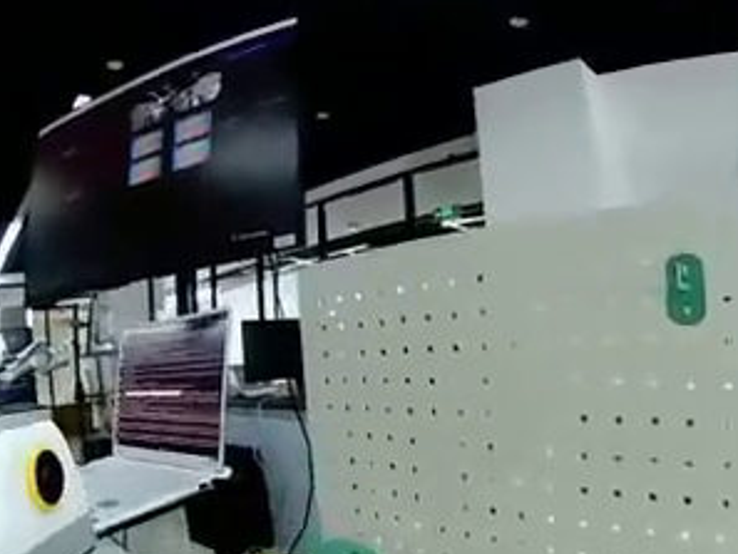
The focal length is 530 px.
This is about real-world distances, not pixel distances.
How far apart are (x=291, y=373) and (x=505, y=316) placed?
251.9 cm

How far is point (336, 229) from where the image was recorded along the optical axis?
16.164ft

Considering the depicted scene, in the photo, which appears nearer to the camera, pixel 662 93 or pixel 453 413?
pixel 453 413

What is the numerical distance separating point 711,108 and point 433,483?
278.6cm

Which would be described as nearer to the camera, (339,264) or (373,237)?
(339,264)

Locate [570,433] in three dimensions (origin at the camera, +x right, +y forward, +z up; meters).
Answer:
(0.138, 0.331, -0.105)

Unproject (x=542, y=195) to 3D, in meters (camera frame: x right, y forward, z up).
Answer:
(0.935, 2.770, 0.476)

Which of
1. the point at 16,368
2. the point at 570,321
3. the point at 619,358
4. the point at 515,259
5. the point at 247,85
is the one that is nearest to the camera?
the point at 619,358

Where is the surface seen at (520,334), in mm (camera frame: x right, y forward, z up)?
(108, 363, -39)

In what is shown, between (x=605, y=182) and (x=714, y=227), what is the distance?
2.539 metres

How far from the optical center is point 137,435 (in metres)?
0.832

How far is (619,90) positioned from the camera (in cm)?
267.8

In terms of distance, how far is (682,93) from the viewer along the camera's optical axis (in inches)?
94.74

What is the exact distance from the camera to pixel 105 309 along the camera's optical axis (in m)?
4.141

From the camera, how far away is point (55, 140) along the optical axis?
0.856m

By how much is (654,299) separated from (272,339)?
268.4cm

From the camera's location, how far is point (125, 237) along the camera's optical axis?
0.774 meters

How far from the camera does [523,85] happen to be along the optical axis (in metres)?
2.912

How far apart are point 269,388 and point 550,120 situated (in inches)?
86.00

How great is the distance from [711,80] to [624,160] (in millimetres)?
710

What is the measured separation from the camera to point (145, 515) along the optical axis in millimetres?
571

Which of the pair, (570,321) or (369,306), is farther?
(369,306)

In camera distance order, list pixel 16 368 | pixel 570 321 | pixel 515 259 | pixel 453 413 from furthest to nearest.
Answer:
1. pixel 16 368
2. pixel 453 413
3. pixel 515 259
4. pixel 570 321
